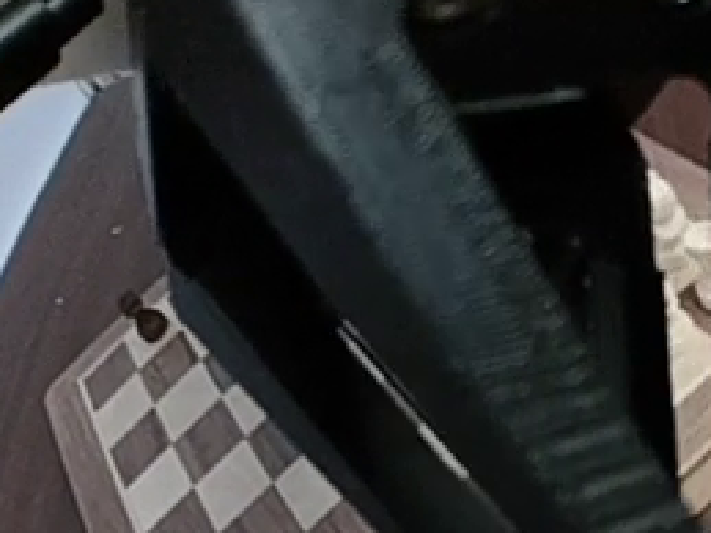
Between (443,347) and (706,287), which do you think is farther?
(706,287)

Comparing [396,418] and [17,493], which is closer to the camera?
[396,418]

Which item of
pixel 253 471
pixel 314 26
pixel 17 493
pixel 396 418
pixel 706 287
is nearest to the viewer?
pixel 314 26

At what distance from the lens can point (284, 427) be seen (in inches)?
4.33

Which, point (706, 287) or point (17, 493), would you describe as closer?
point (706, 287)

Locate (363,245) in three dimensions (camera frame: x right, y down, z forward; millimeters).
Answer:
(1, -1, 64)

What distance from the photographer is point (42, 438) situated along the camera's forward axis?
0.500 metres

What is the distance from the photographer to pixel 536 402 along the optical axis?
0.208ft

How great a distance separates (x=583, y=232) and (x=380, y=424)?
36 millimetres

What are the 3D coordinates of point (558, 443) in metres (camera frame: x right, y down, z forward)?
(0.014, 0.012, 0.063)

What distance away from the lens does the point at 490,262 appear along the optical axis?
0.209 ft

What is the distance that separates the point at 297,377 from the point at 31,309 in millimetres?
544

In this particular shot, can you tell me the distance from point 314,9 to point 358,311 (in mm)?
22

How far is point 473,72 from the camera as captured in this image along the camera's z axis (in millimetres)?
75

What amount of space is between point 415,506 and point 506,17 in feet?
0.182

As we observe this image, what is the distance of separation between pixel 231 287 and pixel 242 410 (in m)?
0.278

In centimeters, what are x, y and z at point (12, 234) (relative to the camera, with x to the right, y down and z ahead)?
(-28.2, -3.3, 73.3)

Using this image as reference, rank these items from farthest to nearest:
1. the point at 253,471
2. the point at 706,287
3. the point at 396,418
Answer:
1. the point at 253,471
2. the point at 706,287
3. the point at 396,418

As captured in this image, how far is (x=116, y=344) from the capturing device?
0.465 meters

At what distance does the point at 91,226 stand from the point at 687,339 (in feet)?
1.498

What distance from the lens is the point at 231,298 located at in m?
0.109

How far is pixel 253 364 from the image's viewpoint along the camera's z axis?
0.357 ft

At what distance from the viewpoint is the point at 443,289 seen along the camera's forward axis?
0.063 meters
